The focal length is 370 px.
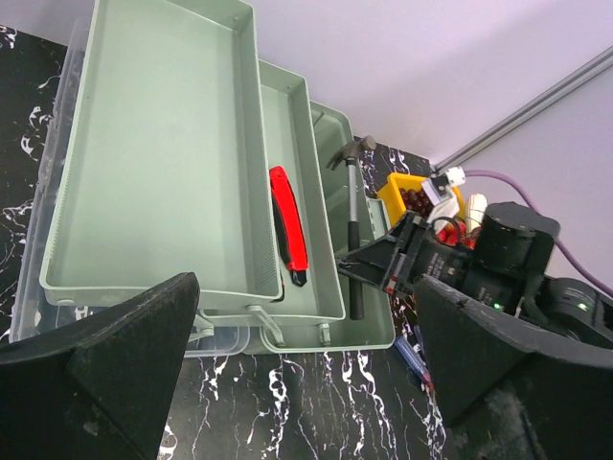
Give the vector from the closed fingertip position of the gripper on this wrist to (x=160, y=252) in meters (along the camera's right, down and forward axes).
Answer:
(-0.122, -0.003, 0.164)

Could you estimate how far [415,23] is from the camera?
2.062 feet

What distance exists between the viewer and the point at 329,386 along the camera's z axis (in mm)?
570

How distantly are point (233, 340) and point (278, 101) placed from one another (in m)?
0.370

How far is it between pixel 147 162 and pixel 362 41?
0.473 meters

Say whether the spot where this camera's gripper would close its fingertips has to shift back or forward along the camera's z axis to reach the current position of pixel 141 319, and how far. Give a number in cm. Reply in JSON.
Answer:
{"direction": "back", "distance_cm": 4.9}

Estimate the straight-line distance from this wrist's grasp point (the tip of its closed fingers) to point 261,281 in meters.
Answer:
0.193

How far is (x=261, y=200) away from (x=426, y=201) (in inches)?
23.28

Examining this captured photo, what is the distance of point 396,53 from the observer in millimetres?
680

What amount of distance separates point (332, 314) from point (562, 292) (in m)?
0.238

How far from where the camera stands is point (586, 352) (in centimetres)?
7.3

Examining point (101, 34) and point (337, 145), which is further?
point (337, 145)

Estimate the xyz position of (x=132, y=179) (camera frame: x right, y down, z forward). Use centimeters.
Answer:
(-15.4, -4.7, 32.6)

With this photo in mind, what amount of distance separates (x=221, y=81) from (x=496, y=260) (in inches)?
14.24

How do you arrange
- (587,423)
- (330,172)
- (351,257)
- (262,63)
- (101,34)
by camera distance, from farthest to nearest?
(330,172), (262,63), (351,257), (101,34), (587,423)

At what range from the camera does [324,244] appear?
46.9 cm

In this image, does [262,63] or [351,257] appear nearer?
[351,257]

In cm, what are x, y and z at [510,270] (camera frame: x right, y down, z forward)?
(20.3, 3.7, 37.2)

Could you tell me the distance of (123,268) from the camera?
0.957ft

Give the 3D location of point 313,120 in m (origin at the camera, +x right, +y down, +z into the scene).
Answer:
(0.011, -0.210, 0.692)

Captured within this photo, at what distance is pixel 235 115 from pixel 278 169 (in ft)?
0.313

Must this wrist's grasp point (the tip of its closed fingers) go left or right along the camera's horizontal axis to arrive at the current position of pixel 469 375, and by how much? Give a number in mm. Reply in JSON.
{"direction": "right", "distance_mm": 45}

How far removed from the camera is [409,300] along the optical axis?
75.3 centimetres

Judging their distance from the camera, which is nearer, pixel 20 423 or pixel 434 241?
pixel 20 423

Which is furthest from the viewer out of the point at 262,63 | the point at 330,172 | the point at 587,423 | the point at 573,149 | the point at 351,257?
the point at 573,149

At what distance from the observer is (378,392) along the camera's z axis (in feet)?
2.026

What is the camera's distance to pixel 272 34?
1.983 feet
